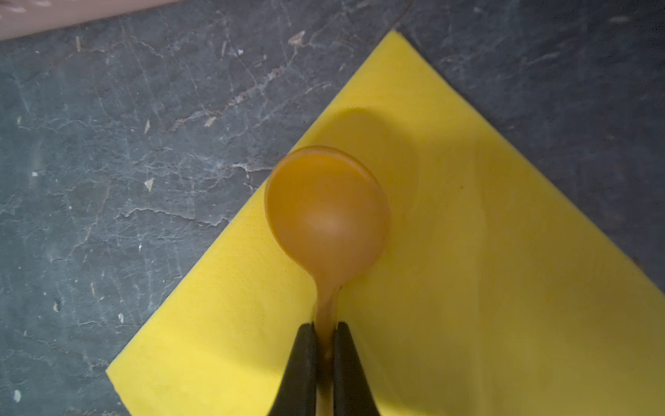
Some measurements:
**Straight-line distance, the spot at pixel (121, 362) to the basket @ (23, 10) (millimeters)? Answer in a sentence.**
The basket @ (23, 10) lies at a distance from the spot at pixel (121, 362) of about 155 mm.

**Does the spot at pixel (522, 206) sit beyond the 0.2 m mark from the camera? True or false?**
False

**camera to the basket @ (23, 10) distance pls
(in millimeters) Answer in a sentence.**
The basket @ (23, 10) lies at roughly 97 mm from the camera.

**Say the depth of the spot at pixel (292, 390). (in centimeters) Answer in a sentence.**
Seen from the camera, the spot at pixel (292, 390) lies at a depth of 6.8 cm.

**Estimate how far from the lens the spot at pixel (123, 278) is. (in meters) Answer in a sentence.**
The distance from the camera to the spot at pixel (123, 278) is 0.127 m.

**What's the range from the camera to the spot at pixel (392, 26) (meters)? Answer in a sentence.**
Measured from the camera, the spot at pixel (392, 26) is 0.086 m away.

